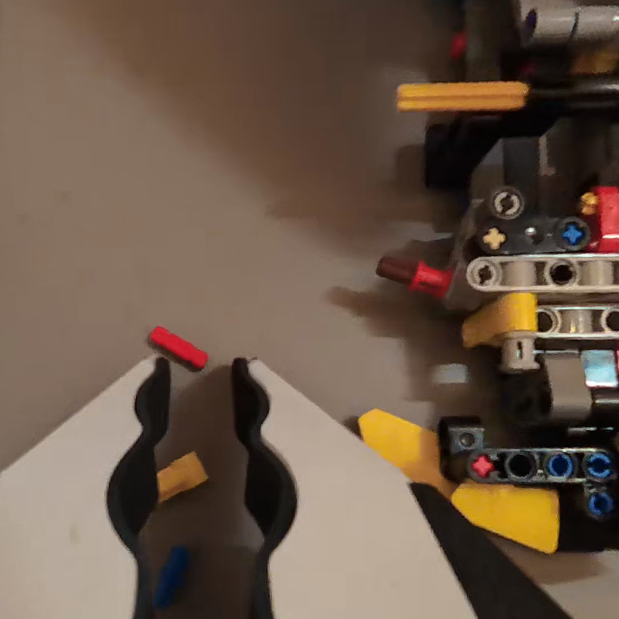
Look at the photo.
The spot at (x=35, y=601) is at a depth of 0.07m.
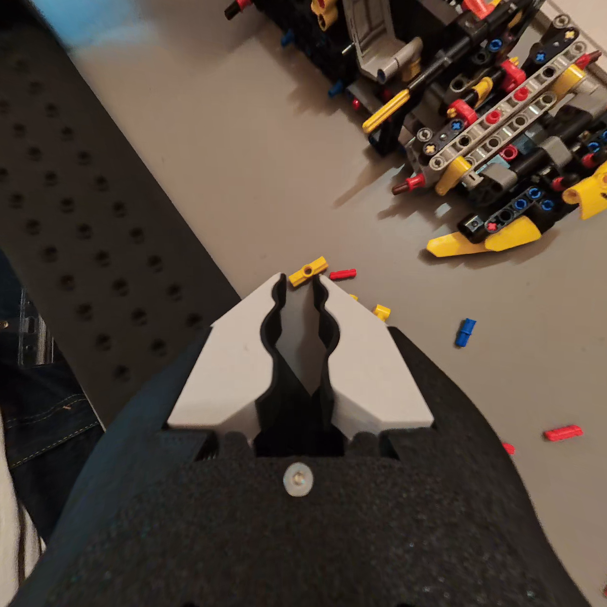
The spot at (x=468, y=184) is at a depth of 0.12m.
